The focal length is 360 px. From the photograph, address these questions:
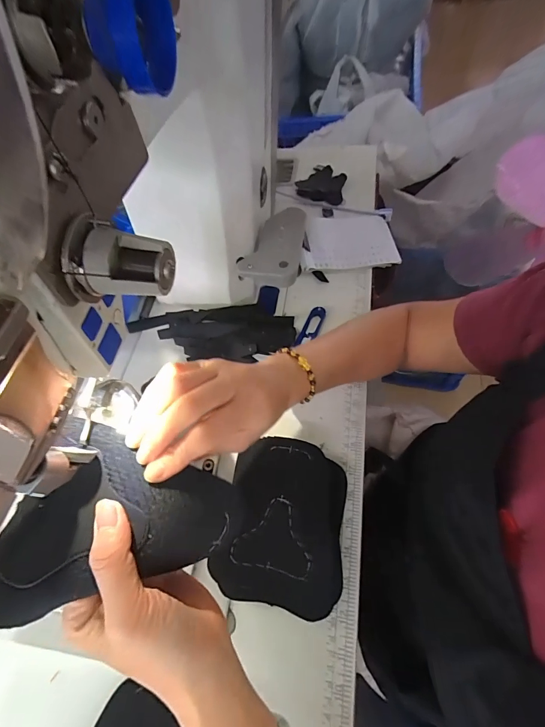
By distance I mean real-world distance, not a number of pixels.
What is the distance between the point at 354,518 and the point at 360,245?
1.210ft

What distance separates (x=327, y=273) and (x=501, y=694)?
17.30 inches

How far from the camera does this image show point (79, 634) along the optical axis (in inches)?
7.36

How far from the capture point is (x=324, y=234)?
0.532m

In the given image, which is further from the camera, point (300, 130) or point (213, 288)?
point (300, 130)

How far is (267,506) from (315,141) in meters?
0.846

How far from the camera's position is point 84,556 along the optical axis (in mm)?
191

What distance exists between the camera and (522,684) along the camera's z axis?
0.565 ft

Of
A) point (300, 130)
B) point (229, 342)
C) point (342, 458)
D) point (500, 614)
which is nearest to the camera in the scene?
point (500, 614)

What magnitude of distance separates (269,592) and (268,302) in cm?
32.9

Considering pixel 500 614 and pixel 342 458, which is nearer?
pixel 500 614

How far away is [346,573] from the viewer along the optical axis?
0.334 meters

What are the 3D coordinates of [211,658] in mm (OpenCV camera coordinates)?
(-33, 162, 196)

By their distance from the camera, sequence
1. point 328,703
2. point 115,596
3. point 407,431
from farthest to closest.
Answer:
point 407,431 → point 328,703 → point 115,596

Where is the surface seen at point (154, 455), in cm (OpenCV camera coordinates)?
(-6.9, 5.4, 21.1)

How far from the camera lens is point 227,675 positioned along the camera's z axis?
0.204 m

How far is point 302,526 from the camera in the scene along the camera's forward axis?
328mm

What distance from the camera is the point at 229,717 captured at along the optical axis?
19.3 centimetres

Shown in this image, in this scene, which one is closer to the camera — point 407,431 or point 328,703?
point 328,703

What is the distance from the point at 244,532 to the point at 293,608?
7.7cm

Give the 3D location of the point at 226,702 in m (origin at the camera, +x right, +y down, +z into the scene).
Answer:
(-0.025, 0.184, 0.194)

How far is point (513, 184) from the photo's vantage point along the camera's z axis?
1.494 feet

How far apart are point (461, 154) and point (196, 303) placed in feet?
1.583
